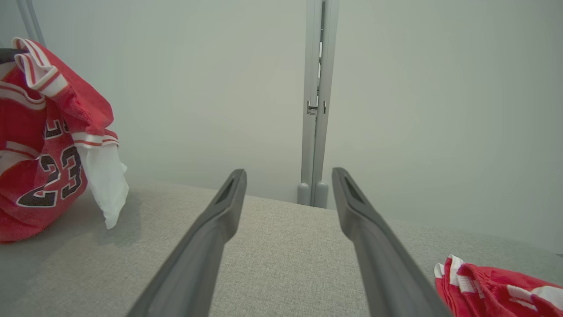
<question>Point (x=210, y=171) vs the grey metal post near (x=311, y=76): is the first one nearer the camera? Not visible? Then just say 'absent'.</question>
<answer>no</answer>
